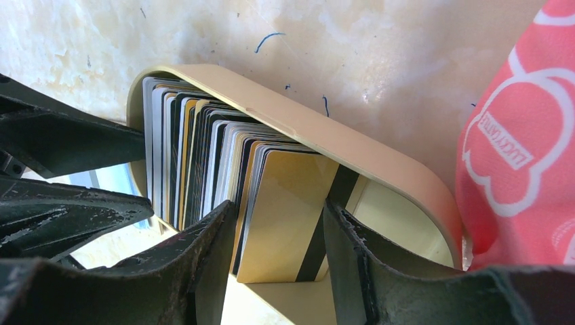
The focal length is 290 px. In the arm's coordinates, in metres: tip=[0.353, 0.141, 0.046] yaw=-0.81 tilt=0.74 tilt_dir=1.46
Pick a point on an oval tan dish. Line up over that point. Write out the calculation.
Oval tan dish: at (426, 211)
Going straight down, the gripper lands at: (279, 204)
Error right in the image ≈ 0.067 m
Error up in the image ≈ 0.019 m (measured parallel to the ground, though from here the point appears below the landing spot)
Image right, in the arm's axes = (cos(yaw), sin(yaw)) = (cos(-0.81), sin(-0.81)) = (0.689, -0.724)
Image up, in the arm's axes = (-sin(yaw), cos(yaw)) = (0.724, 0.689)
Move = error right * image right + error up * image up = 0.067 * (0.689, -0.724) + 0.019 * (0.724, 0.689) = (0.060, -0.035) m
Goal = tip + move = (0.353, 0.141) + (0.060, -0.035) = (0.413, 0.106) m
Length of the move = sqrt(0.060^2 + (-0.035)^2) = 0.069 m
Lined up before the move (within 0.02 m)? 0.069 >= 0.02, so no
